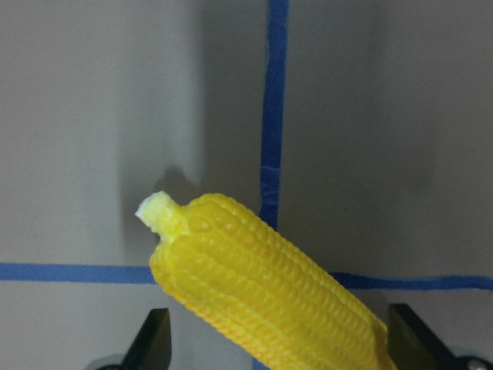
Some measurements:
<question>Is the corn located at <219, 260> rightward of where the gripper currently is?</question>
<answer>No</answer>
